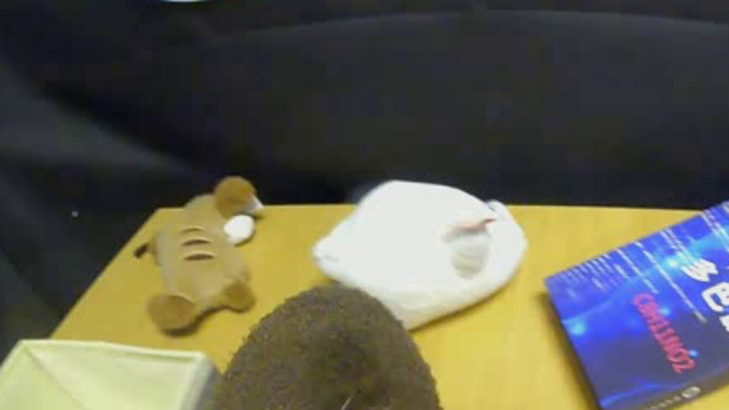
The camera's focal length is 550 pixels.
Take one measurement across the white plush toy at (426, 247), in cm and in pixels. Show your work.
Physical span ≈ 15.4 cm
Opposite edges: (357, 203), (495, 292)
Span in the image = √((495 - 357)² + (292 - 203)²) = 164 px
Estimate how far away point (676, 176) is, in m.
0.661
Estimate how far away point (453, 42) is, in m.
0.580
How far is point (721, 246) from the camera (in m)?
0.437
